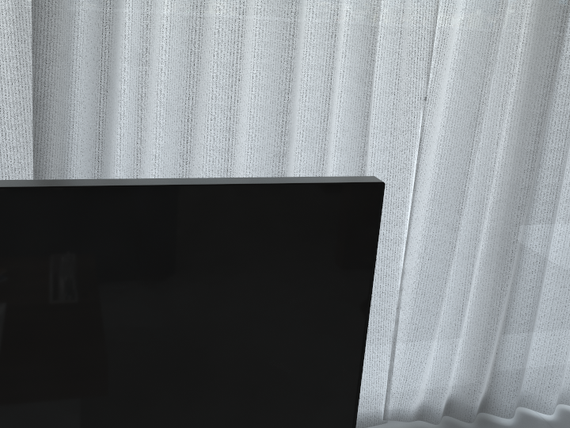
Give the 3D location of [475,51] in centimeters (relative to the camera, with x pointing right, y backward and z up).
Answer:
(56, -206, 48)

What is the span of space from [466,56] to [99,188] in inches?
69.9

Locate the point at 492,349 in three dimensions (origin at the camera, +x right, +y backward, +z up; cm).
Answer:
(69, -243, -45)

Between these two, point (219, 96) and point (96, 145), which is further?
point (219, 96)

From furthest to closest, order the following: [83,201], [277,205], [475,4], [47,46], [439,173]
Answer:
1. [439,173]
2. [475,4]
3. [47,46]
4. [277,205]
5. [83,201]

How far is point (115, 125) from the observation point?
1.83 m

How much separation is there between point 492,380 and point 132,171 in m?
1.49

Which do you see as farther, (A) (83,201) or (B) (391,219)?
(B) (391,219)

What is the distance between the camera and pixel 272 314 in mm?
585

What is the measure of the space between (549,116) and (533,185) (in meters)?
0.23

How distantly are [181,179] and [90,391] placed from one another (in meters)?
0.18

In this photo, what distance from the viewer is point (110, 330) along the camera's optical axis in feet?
1.79

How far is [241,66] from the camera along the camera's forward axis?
1852 mm

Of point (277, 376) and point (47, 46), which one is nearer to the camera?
point (277, 376)

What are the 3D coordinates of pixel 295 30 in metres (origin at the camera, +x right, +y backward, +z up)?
(0.03, -1.83, 0.49)

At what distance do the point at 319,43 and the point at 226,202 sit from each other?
1468 millimetres

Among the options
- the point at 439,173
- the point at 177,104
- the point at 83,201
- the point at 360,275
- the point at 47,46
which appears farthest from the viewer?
the point at 439,173

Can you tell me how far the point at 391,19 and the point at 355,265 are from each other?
150 cm

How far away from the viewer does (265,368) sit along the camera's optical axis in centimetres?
60

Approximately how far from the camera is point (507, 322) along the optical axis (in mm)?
2475

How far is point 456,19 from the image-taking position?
6.67ft

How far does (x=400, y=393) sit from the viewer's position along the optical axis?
2.41 metres

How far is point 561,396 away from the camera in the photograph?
2.68 metres
